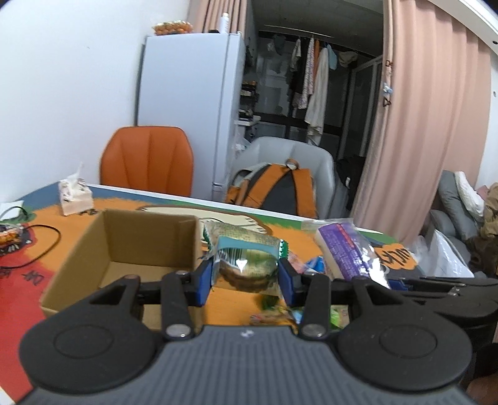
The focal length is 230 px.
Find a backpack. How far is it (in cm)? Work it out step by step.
Position in the image: (284, 189)
Edge pixels: (234, 176), (315, 191)
Size in pixels = √((315 - 234)² + (191 - 176)²) = 82 px
True size ≈ 35.2 cm
Distance from the camera = focal length × true size / size in pixels = 230 × 35.2 / 82 = 98.7 cm
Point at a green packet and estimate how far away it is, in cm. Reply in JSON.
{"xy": [246, 256], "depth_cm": 14.7}
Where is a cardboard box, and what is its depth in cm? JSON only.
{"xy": [149, 245], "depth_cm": 34.1}
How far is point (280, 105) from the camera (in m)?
3.152
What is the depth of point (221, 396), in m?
0.037
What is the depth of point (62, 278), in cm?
17.8
